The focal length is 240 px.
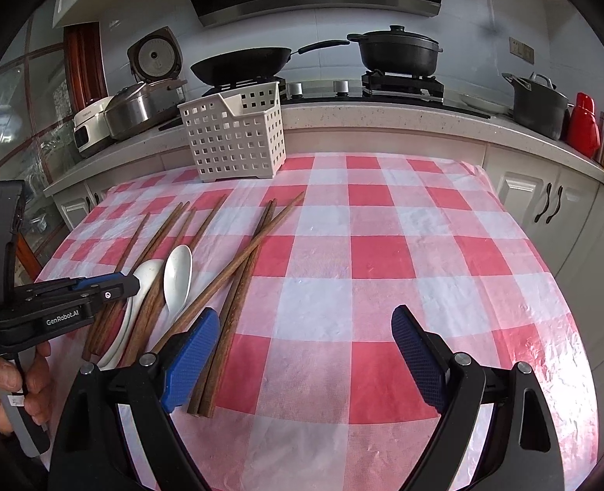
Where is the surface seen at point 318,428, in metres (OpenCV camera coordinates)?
(0.009, 0.106, 0.109)

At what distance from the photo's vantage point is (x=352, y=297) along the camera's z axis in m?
0.181

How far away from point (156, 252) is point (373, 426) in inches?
10.95

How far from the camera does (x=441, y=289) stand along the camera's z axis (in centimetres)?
17.3

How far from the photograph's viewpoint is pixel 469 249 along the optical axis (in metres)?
0.203

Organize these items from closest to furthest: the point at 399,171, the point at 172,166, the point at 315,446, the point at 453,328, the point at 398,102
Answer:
the point at 315,446
the point at 453,328
the point at 399,171
the point at 398,102
the point at 172,166

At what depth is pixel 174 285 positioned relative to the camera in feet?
0.635

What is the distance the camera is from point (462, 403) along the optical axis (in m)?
0.046

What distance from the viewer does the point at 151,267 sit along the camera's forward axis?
0.210 m

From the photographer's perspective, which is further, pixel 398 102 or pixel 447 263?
pixel 398 102

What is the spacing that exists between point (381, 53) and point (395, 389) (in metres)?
0.679

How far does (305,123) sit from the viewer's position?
0.384 meters

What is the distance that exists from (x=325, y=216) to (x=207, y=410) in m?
0.222

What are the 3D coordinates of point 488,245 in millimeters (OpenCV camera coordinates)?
(204, -1, 203)

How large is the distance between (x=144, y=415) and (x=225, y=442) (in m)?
0.094

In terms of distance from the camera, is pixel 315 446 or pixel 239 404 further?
pixel 239 404

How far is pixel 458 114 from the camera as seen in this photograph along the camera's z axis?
343mm

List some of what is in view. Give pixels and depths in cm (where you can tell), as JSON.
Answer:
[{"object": "red bottle", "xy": [583, 122]}, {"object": "rice cooker", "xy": [149, 103], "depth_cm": 59.9}, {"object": "wok", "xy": [243, 66], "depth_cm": 47.9}]
